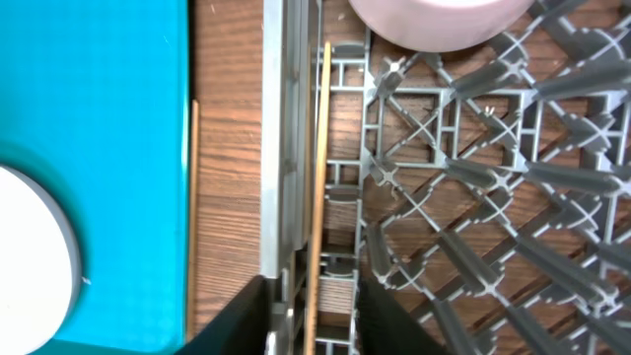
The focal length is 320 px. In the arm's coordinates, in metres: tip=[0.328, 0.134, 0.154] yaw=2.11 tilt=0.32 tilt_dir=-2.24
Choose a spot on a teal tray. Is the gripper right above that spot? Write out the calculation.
Teal tray: pixel (95, 55)
Going straight down, the gripper lands at: (335, 199)
Offset right in the picture ≈ -0.205 m
Offset up in the picture ≈ 0.111 m
Picture right, in the arm's axes = (cos(yaw), sin(yaw)) = (cos(2.11), sin(2.11)) = (-0.513, 0.858)
Picture up, in the arm's axes = (-sin(yaw), cos(yaw)) = (-0.858, -0.513)
Move = offset right × picture right + offset up × picture up = -0.205 × (-0.513, 0.858) + 0.111 × (-0.858, -0.513) = (0.010, -0.233) m
Goal = tip + move = (0.328, 0.134) + (0.010, -0.233) = (0.338, -0.099) m
Length of the move = √(0.010² + (-0.233)²) = 0.233 m
Lined up (within 0.02 m)? 0.233 ≥ 0.02, so no
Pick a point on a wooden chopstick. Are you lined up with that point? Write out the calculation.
Wooden chopstick: pixel (325, 92)
Going straight down, the gripper lands at: (335, 199)
Offset right in the picture ≈ -0.008 m
Offset up in the picture ≈ 0.076 m
Picture right, in the arm's axes = (cos(yaw), sin(yaw)) = (cos(2.11), sin(2.11)) = (-0.513, 0.858)
Picture up, in the arm's axes = (-sin(yaw), cos(yaw)) = (-0.858, -0.513)
Move = offset right × picture right + offset up × picture up = -0.008 × (-0.513, 0.858) + 0.076 × (-0.858, -0.513) = (-0.061, -0.046) m
Goal = tip + move = (0.328, 0.134) + (-0.061, -0.046) = (0.267, 0.088) m
Length of the move = √((-0.061)² + (-0.046)²) = 0.076 m
Lined up (within 0.02 m)? 0.076 ≥ 0.02, so no
